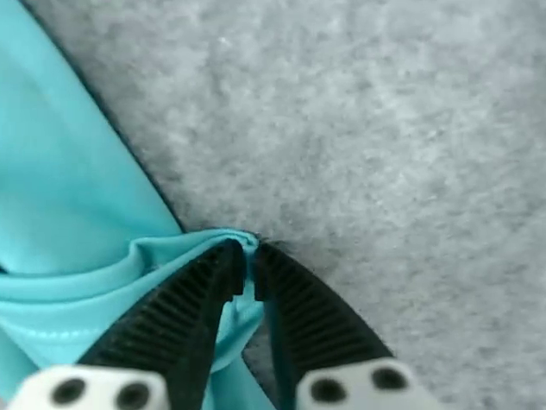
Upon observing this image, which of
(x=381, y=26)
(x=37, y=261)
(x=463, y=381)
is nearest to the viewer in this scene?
(x=381, y=26)

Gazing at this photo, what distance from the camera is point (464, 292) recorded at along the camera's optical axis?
0.124 m

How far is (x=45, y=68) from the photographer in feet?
0.298

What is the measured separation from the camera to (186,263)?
4.39 inches

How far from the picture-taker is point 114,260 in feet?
0.378

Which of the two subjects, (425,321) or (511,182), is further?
(425,321)

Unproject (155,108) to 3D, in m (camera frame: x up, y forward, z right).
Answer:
(0.025, 0.099, -0.030)

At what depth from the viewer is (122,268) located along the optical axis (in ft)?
0.373

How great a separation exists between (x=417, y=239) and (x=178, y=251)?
0.233ft

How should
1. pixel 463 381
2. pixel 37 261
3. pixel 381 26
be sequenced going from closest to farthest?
pixel 381 26 → pixel 37 261 → pixel 463 381

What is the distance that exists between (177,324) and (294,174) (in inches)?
1.91

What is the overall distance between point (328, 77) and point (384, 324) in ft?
0.282

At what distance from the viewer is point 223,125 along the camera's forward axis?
101mm

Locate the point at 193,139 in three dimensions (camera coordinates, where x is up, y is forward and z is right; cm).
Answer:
(1.7, 10.3, -2.1)

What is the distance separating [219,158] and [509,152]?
0.074 meters

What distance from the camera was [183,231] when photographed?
0.387 feet

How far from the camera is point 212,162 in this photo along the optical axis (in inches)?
4.19

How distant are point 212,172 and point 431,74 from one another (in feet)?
0.196

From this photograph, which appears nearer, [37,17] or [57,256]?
[37,17]

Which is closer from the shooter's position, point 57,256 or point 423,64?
point 423,64

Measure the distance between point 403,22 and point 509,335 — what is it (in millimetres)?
109

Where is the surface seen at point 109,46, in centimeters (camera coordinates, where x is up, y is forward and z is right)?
(3.7, 9.2, -3.9)

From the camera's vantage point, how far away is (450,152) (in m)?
0.100
